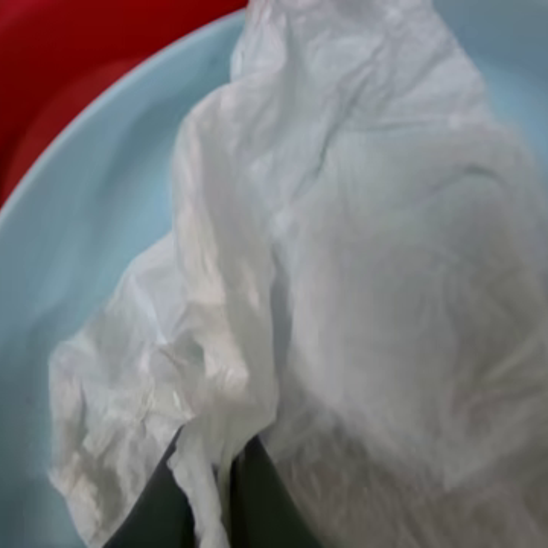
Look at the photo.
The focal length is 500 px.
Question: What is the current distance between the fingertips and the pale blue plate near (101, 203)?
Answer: Measured at the fingertips, my distance to the pale blue plate near (101, 203) is 5.3 centimeters.

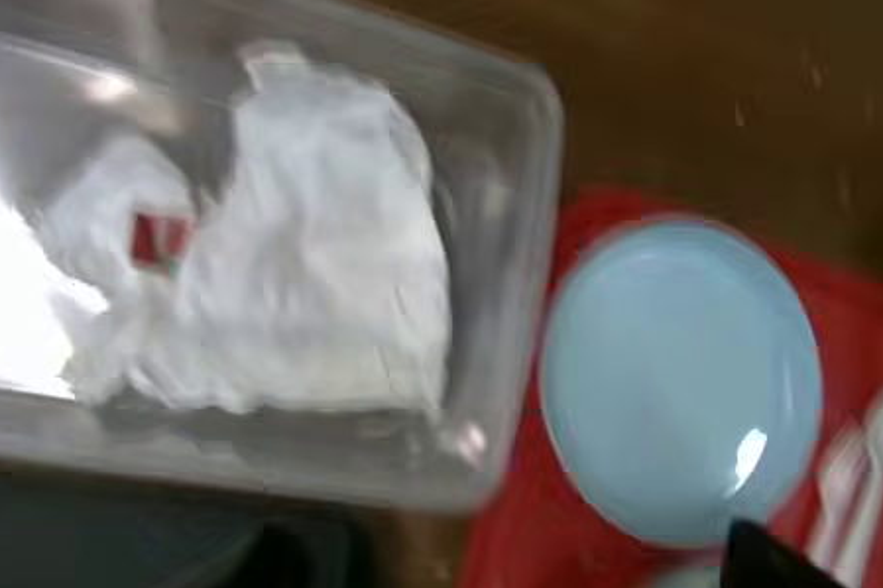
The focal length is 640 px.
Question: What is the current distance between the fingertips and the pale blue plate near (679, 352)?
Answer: Measured at the fingertips, my distance to the pale blue plate near (679, 352) is 30.6 centimeters.

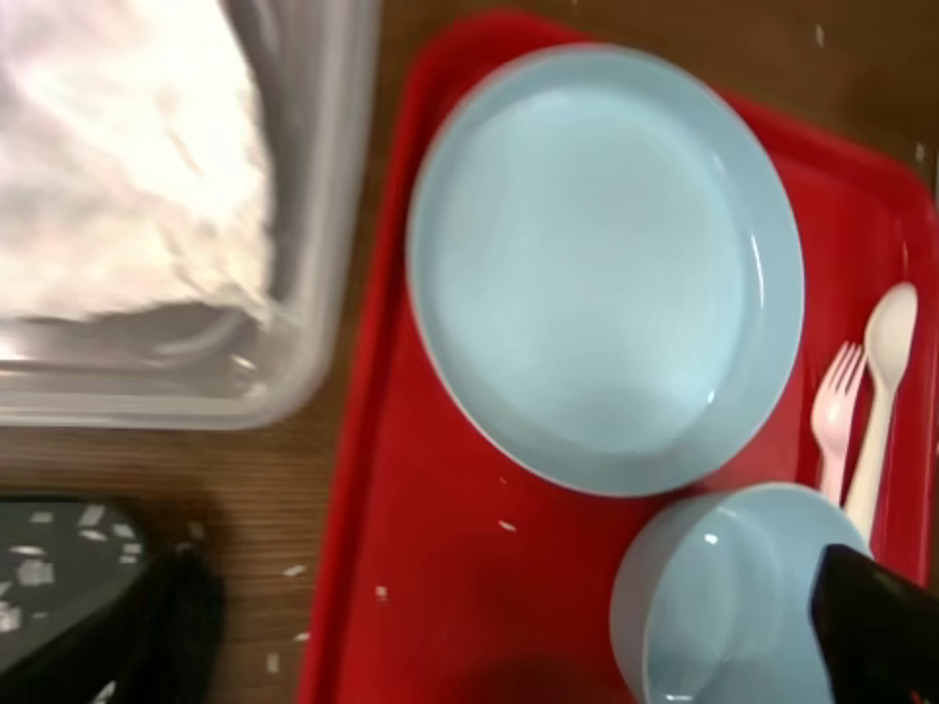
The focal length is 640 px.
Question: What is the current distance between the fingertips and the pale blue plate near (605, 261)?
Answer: Measured at the fingertips, my distance to the pale blue plate near (605, 261) is 20.1 centimeters.

